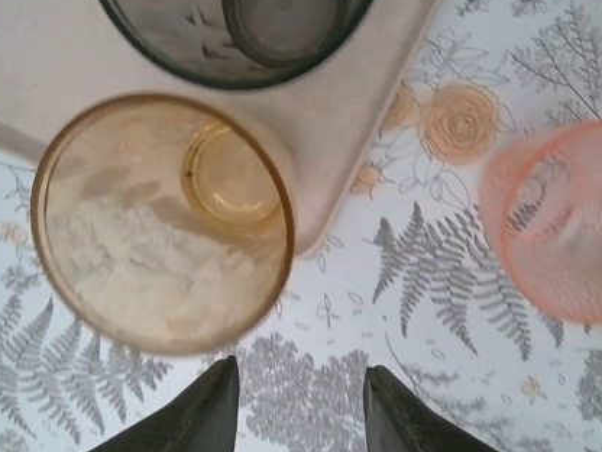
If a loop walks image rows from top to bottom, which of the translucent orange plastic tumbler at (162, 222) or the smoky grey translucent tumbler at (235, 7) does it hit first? The smoky grey translucent tumbler
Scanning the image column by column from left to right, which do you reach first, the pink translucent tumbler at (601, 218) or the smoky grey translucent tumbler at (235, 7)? The smoky grey translucent tumbler
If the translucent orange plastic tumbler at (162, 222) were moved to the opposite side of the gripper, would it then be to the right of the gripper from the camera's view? Yes
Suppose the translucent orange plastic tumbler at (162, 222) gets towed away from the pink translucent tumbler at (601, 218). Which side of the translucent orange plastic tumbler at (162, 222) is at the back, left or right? Right
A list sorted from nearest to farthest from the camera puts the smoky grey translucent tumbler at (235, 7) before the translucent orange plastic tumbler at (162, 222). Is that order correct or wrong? Wrong
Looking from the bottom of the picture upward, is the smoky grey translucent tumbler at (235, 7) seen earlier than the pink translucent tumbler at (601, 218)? No
